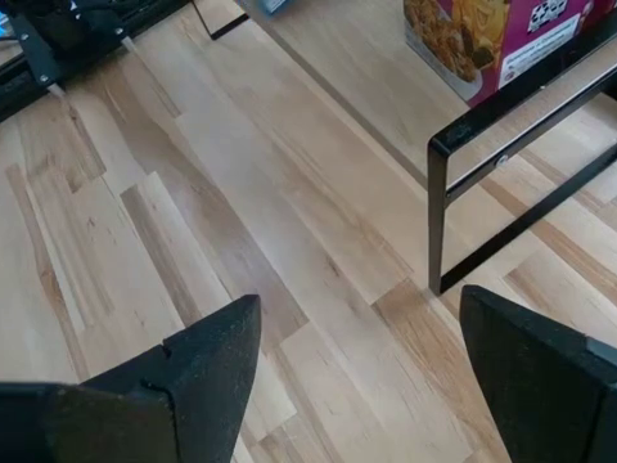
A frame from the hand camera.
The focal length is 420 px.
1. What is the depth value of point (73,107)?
Approximately 51.4 cm
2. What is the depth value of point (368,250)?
Approximately 34.0 cm
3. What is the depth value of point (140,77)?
Approximately 50.9 cm
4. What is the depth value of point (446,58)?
Approximately 19.3 cm
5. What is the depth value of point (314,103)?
Approximately 42.5 cm
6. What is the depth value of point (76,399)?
Approximately 4.0 cm
